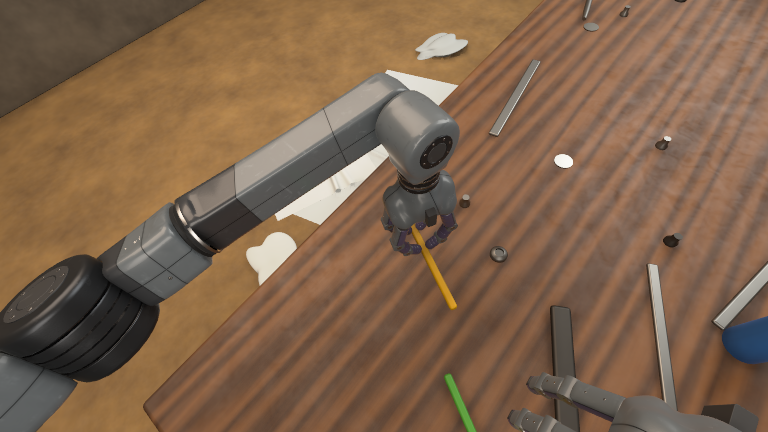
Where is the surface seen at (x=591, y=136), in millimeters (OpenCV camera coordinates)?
(544, -208, 891)

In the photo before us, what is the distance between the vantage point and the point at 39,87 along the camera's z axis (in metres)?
2.503

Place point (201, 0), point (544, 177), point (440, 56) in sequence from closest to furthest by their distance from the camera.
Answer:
point (544, 177)
point (440, 56)
point (201, 0)

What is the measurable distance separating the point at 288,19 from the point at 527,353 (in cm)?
302.7

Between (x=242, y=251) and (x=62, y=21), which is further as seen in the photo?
(x=62, y=21)

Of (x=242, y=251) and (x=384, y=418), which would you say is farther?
(x=242, y=251)

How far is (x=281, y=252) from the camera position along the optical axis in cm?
165.0

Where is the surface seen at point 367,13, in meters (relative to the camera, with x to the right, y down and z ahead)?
(-0.132, -1.622, 2.722)

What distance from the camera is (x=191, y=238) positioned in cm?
37.8

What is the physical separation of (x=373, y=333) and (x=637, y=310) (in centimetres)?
51.7

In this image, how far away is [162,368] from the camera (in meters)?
1.440

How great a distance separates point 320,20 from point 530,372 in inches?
114.74

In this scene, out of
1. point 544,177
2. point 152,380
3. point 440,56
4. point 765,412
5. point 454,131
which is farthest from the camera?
point 440,56

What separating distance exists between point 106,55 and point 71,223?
5.360ft

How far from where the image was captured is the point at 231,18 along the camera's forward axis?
286.4cm

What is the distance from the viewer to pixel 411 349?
2.163 feet

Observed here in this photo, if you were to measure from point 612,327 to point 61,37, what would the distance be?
3635 millimetres

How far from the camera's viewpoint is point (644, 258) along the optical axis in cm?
71.2

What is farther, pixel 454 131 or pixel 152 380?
pixel 152 380

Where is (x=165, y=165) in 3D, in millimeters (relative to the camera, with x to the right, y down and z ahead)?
(-1318, -305, 2050)

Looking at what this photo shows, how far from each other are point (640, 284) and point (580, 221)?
167 millimetres

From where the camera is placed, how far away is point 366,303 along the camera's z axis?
71.4 cm

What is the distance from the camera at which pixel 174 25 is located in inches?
113.61
